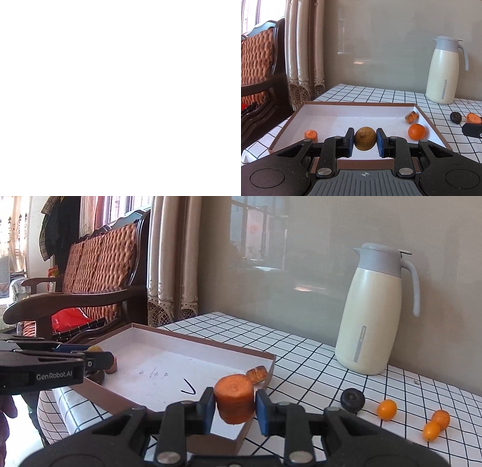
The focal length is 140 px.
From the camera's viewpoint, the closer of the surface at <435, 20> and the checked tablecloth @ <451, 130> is the checked tablecloth @ <451, 130>.
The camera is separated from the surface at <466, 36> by 47 centimeters.
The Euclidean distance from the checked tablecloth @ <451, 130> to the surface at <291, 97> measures 72 centimeters.
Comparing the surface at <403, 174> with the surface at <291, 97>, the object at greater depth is the surface at <291, 97>.
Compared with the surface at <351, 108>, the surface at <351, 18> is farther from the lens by 22 centimeters.
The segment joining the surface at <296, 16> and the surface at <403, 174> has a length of 72 centimeters.
